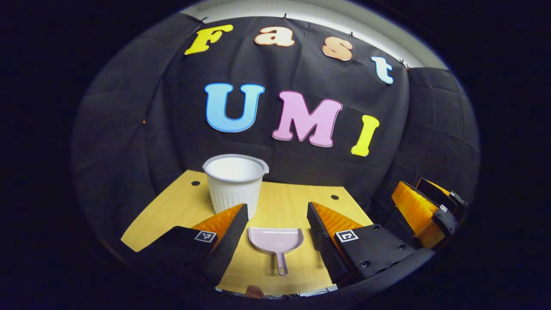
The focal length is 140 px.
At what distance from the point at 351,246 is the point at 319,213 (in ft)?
0.20

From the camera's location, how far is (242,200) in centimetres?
36.2

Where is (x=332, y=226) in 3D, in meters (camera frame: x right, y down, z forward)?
(0.048, 0.065, 0.094)

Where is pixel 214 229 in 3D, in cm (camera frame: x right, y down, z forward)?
(-5.0, 6.8, 9.2)

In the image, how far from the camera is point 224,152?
0.58 m

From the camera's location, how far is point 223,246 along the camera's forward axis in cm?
7.7

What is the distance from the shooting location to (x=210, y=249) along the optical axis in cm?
6.1

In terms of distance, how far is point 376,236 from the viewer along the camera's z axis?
6.0cm

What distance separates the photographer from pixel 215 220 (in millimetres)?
109

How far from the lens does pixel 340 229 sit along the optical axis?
0.289ft

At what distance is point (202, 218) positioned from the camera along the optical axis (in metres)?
0.37
